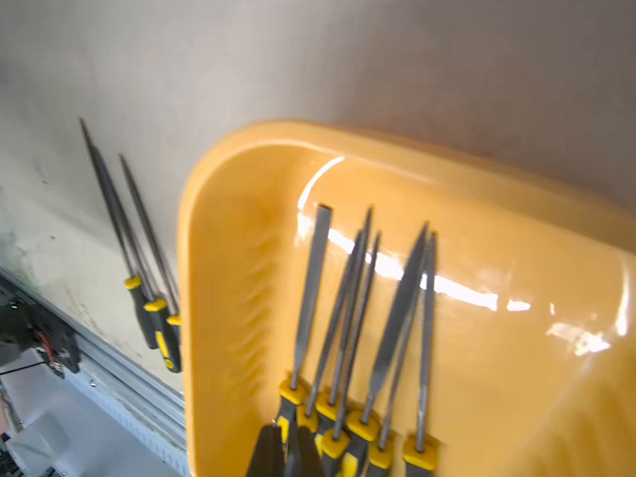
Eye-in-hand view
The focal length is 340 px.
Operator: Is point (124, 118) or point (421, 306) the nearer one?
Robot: point (421, 306)
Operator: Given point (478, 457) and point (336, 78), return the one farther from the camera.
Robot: point (478, 457)
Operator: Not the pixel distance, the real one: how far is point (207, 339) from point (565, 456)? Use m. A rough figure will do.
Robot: 0.15
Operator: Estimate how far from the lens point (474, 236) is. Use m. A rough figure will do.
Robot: 0.14
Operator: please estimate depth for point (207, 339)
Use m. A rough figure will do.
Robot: 0.15
